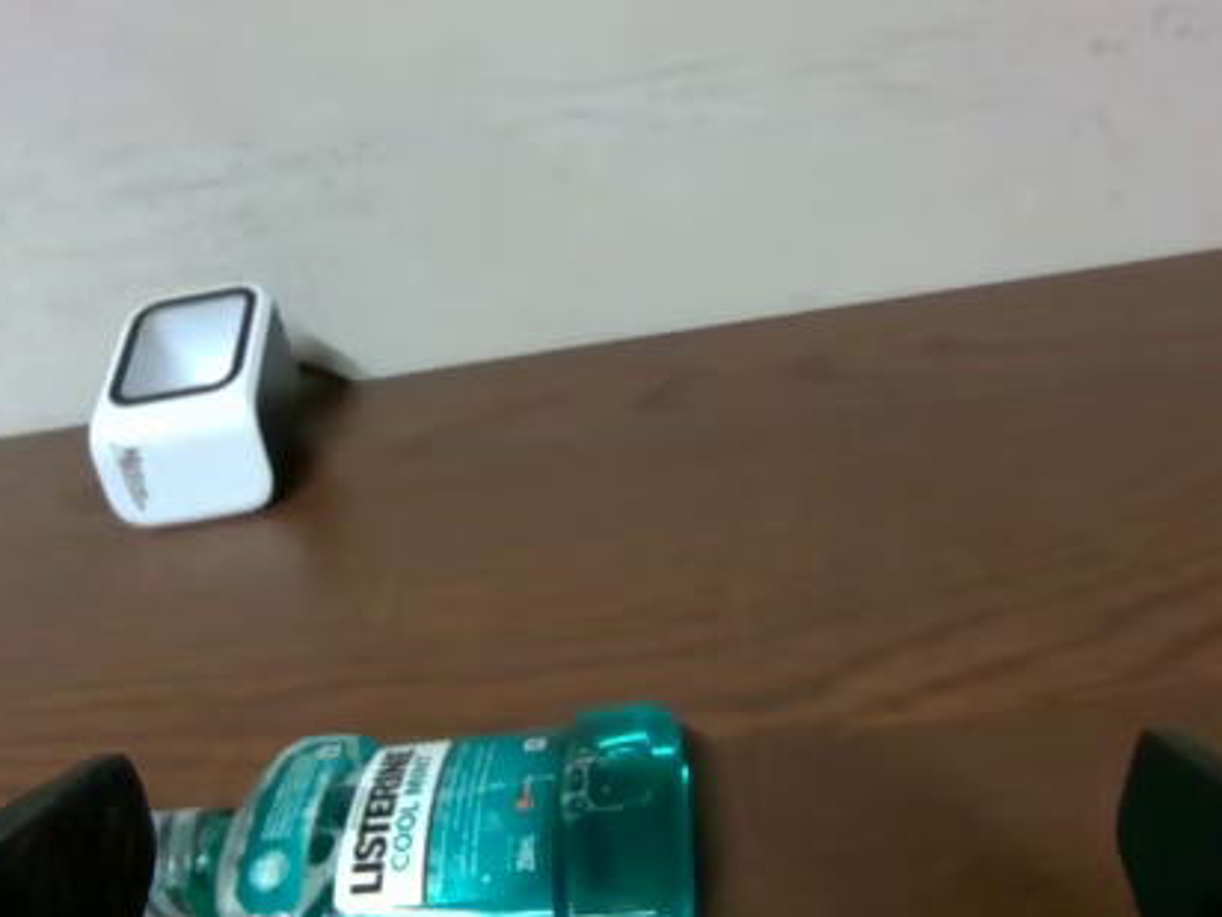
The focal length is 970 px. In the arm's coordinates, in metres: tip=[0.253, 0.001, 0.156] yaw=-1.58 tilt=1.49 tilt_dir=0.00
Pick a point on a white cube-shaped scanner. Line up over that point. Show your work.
White cube-shaped scanner: pixel (191, 425)
Where the gripper would land: below the picture
Offset right in the picture ~ -0.226 m
Offset up in the picture ~ 0.354 m
Picture right, in the arm's axes = (cos(yaw), sin(yaw)) = (cos(-1.58), sin(-1.58)) = (-0.009, -1.000)
Picture up, in the arm's axes = (-sin(yaw), cos(yaw)) = (1.000, -0.009)
Move = offset right * picture right + offset up * picture up = -0.226 * (-0.009, -1.000) + 0.354 * (1.000, -0.009) = (0.356, 0.223) m
New position = tip + move = (0.253, 0.001) + (0.356, 0.223) = (0.609, 0.224) m
Length of the move = sqrt(0.356**2 + 0.223**2) = 0.420 m
Lined up already (within 0.02 m)? 0.420 >= 0.02, so no
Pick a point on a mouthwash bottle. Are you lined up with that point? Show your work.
Mouthwash bottle: pixel (487, 844)
Where the gripper would land: below the picture
Offset right in the picture ~ -0.055 m
Offset up in the picture ~ 0.106 m
Picture right, in the arm's axes = (cos(yaw), sin(yaw)) = (cos(-1.58), sin(-1.58)) = (-0.009, -1.000)
Picture up, in the arm's axes = (-sin(yaw), cos(yaw)) = (1.000, -0.009)
Move = offset right * picture right + offset up * picture up = -0.055 * (-0.009, -1.000) + 0.106 * (1.000, -0.009) = (0.106, 0.054) m
New position = tip + move = (0.253, 0.001) + (0.106, 0.054) = (0.359, 0.055) m
Length of the move = sqrt(0.106**2 + 0.054**2) = 0.119 m
Lined up (within 0.02 m)? 0.119 >= 0.02, so no
